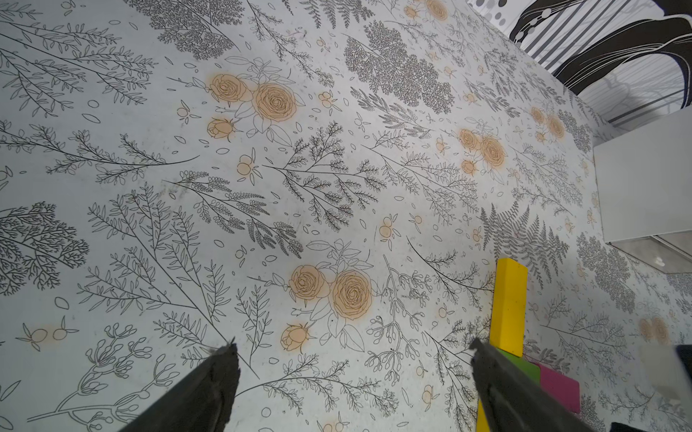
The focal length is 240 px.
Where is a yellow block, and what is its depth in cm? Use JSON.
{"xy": [513, 273], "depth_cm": 26.4}
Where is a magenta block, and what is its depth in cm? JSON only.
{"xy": [558, 384], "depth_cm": 24.9}
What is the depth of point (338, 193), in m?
0.231
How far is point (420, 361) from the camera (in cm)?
21.9
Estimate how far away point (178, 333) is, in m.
0.164
